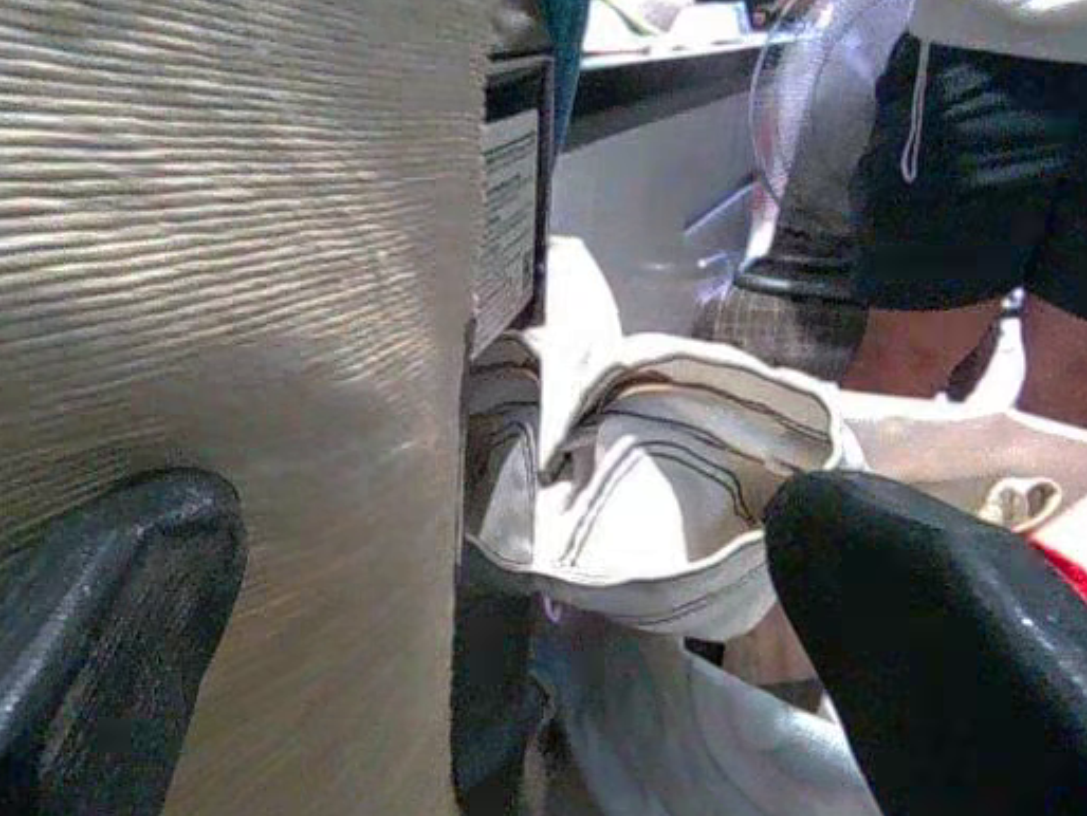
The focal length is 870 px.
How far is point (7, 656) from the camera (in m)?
0.062
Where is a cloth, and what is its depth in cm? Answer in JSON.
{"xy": [1007, 204], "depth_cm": 91.9}
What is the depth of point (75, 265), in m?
0.083
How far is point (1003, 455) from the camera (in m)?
0.567
